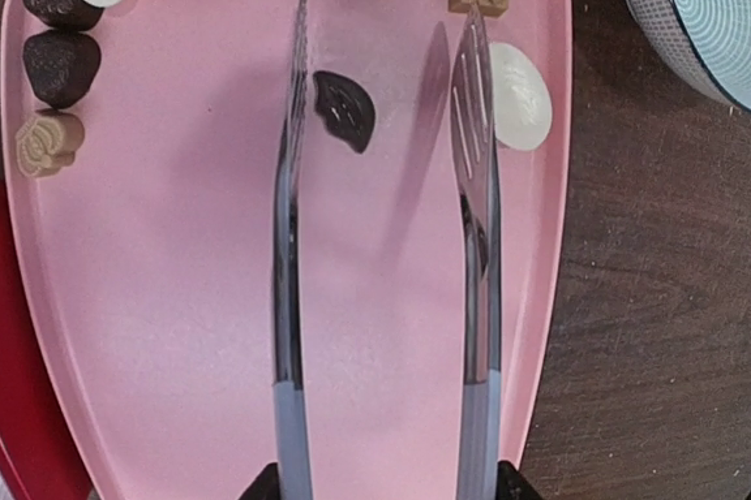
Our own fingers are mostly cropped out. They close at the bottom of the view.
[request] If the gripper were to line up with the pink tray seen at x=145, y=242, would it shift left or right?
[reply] left
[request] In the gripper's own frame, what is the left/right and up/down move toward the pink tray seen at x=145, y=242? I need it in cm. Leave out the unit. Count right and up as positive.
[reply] [-9.4, 2.6]
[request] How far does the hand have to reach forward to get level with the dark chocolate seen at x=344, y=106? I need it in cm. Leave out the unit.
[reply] 9.4
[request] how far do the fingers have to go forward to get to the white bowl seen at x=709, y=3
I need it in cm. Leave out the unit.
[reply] 11.8
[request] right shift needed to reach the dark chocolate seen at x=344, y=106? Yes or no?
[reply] no
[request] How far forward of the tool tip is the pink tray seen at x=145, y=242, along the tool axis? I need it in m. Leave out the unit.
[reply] 0.080
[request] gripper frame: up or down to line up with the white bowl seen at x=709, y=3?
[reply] up
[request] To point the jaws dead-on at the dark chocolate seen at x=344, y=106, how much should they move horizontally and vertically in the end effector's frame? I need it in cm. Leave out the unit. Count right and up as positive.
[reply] [-1.5, 7.2]
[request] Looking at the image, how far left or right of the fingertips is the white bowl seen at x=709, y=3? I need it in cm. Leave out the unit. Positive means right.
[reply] 15.2
